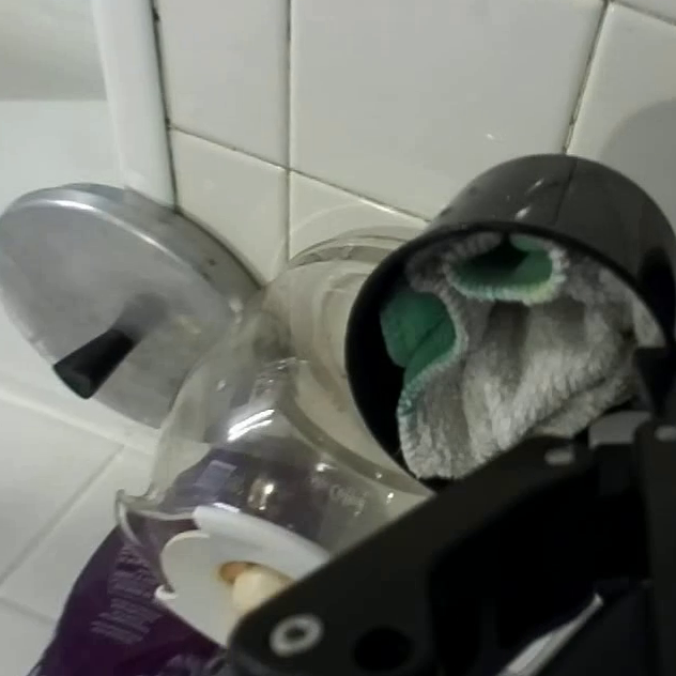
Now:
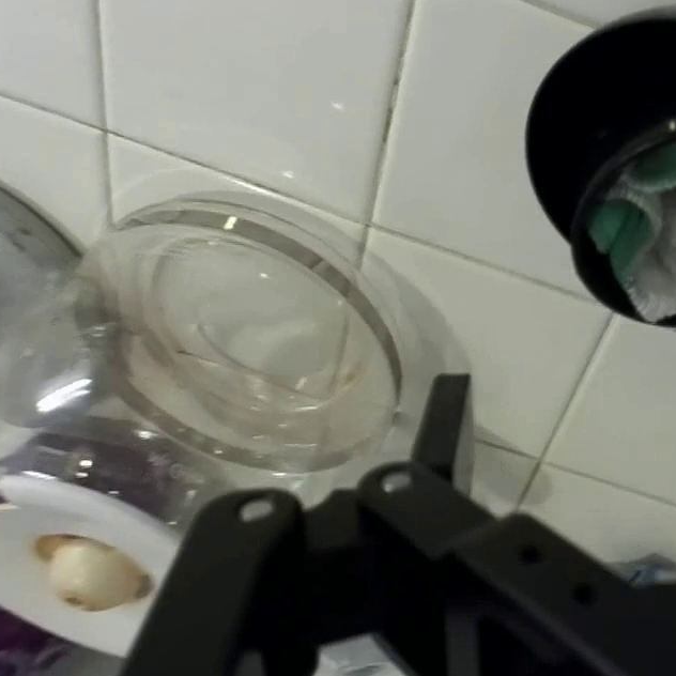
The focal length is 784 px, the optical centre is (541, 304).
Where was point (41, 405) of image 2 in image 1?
[231, 433]
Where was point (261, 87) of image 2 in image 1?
[436, 127]
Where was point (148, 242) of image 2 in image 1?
[323, 278]
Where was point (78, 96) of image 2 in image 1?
[266, 137]
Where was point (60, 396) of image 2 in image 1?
[247, 424]
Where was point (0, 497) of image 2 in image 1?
[193, 525]
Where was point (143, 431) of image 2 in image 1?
[321, 464]
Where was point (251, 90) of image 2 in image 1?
[427, 130]
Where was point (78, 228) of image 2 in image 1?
[258, 259]
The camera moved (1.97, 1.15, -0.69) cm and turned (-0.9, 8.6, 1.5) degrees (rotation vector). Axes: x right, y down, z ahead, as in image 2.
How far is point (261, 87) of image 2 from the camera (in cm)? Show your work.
Same point in image 1: (436, 127)
Lens distortion: small
Corrected for the turn = (436, 127) rotated by (0.9, -8.6, -1.5) degrees = (307, 112)
Shift in x = 307 - 261 = 46 px
Pixels from centre = 307 - 541 = -234 px
Depth = (focal length * move right - pixels from centre * move ahead) / shift = (784 * 1.97 - (-234) * (-0.69)) / 46 = (1544.48 - 161.46) / 46 = 1383.02 / 46 = 30.1 cm
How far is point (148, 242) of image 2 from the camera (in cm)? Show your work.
Same point in image 1: (323, 278)
Lens distortion: small
Corrected for the turn = (323, 278) rotated by (0.9, -8.6, -1.5) degrees = (189, 271)
Shift in x = 189 - 148 = 41 px
Pixels from centre = 189 - 541 = -352 px
Depth = (focal length * move right - pixels from centre * move ahead) / shift = (784 * 1.97 - (-352) * (-0.69)) / 41 = (1544.48 - 242.88) / 41 = 1301.6 / 41 = 31.7 cm
